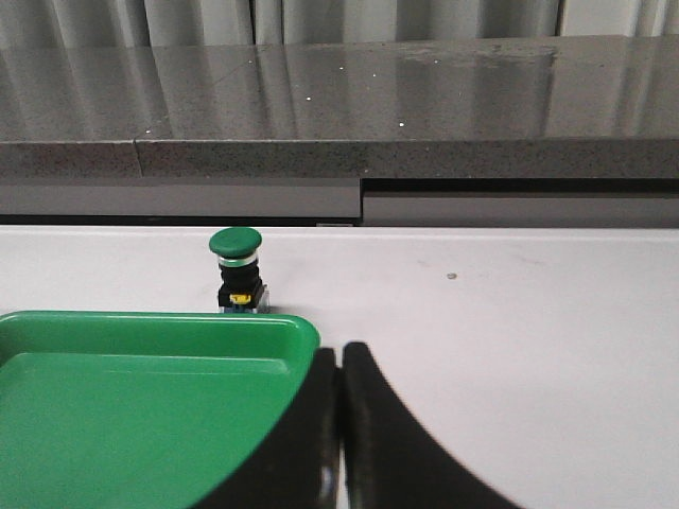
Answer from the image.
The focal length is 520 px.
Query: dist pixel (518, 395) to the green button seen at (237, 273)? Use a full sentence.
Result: The real-world distance between pixel (518, 395) and the green button seen at (237, 273) is approximately 21 cm.
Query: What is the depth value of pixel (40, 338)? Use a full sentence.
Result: From the lens, pixel (40, 338) is about 39 cm away.
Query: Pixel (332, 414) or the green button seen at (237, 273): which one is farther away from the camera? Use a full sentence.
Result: When pixel (332, 414) and the green button seen at (237, 273) are compared by camera distance, the farther is the green button seen at (237, 273).
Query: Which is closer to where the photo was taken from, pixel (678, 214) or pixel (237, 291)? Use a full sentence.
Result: Looking at pixel (678, 214) and pixel (237, 291), the camera sits closer to pixel (237, 291).
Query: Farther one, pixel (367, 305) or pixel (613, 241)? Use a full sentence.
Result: Seen from the camera, of pixel (367, 305) and pixel (613, 241) the further one is pixel (613, 241).
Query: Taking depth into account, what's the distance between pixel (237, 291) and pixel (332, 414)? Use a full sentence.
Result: Taking depth into account, pixel (237, 291) and pixel (332, 414) are 31 cm apart.
